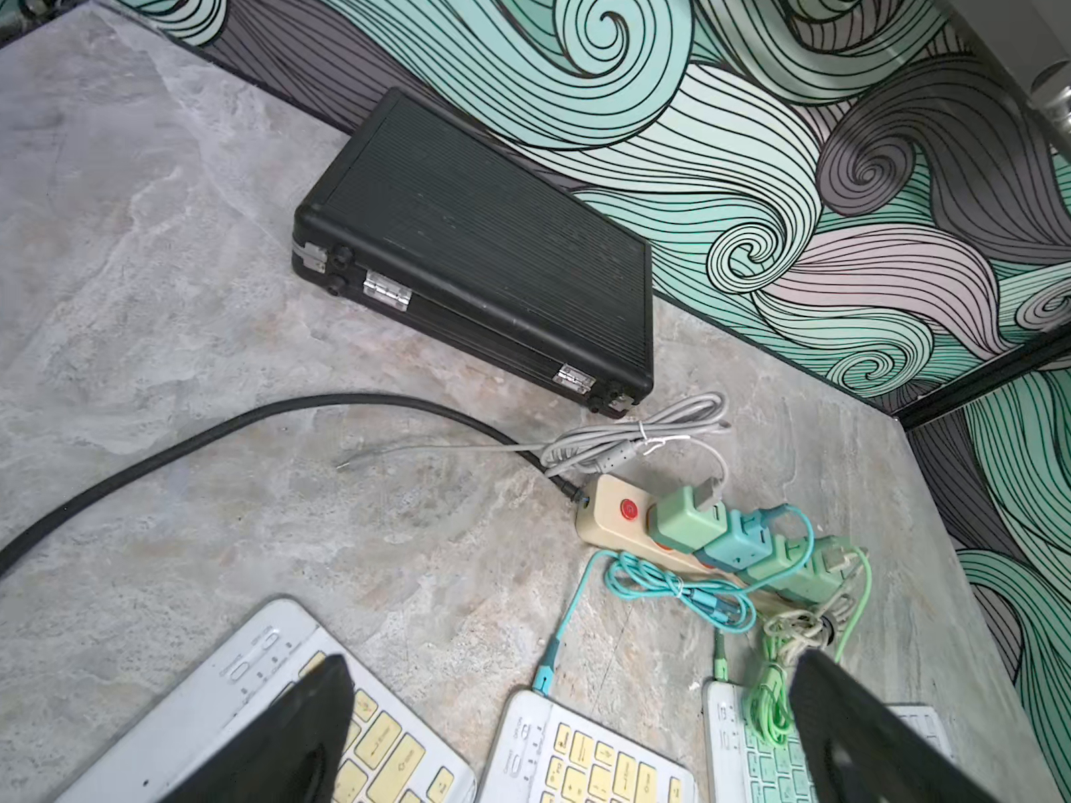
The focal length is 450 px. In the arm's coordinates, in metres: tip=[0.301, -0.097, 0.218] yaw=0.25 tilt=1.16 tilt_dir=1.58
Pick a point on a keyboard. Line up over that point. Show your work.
Keyboard: pixel (561, 759)
Spot straight below the gripper: (390, 722)
Error right in the picture ≈ 0.106 m
Error up in the picture ≈ -0.016 m
Picture right, in the arm's axes = (cos(yaw), sin(yaw)) = (cos(0.25), sin(0.25)) = (0.969, 0.247)
Picture up, in the arm's axes = (-sin(yaw), cos(yaw)) = (-0.247, 0.969)
Move = error right · picture right + error up · picture up = 0.106 · (0.969, 0.247) + (-0.016) · (-0.247, 0.969) = (0.107, 0.011) m
Target = tip + move = (0.301, -0.097) + (0.107, 0.011) = (0.408, -0.086) m
Length of the move = √(0.107² + 0.011²) = 0.108 m
Already lined up (within 0.02 m)? 0.108 ≥ 0.02, so no
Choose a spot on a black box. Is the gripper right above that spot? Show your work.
Black box: pixel (432, 232)
Spot straight below the gripper: (390, 722)
Error right in the picture ≈ -0.047 m, ignoring height (the point only appears right of the landing spot because of the viewpoint)
Error up in the picture ≈ 0.298 m
Picture right, in the arm's axes = (cos(yaw), sin(yaw)) = (cos(0.25), sin(0.25)) = (0.969, 0.247)
Picture up, in the arm's axes = (-sin(yaw), cos(yaw)) = (-0.247, 0.969)
Move = error right · picture right + error up · picture up = -0.047 · (0.969, 0.247) + 0.298 · (-0.247, 0.969) = (-0.119, 0.277) m
Target = tip + move = (0.301, -0.097) + (-0.119, 0.277) = (0.182, 0.180) m
Length of the move = √((-0.119)² + 0.277²) = 0.301 m
Lined up (within 0.02 m)? 0.301 ≥ 0.02, so no
